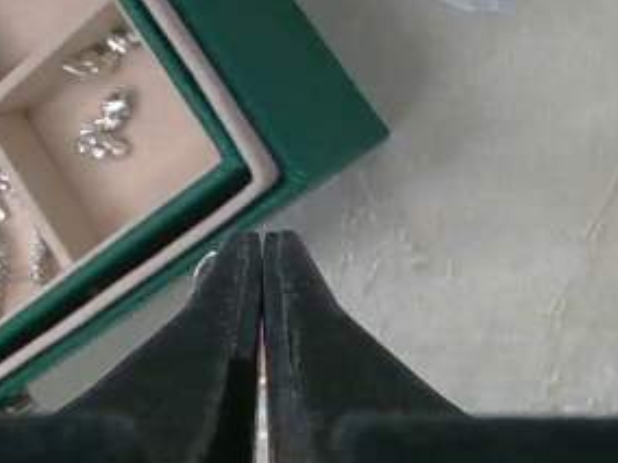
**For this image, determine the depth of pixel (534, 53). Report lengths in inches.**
8.3 in

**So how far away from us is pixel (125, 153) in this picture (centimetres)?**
20.4 cm

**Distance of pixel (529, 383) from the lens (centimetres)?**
23.1 cm

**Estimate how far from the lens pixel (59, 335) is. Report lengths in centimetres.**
19.6 cm

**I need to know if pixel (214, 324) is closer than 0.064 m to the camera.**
no

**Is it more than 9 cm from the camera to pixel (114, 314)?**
yes

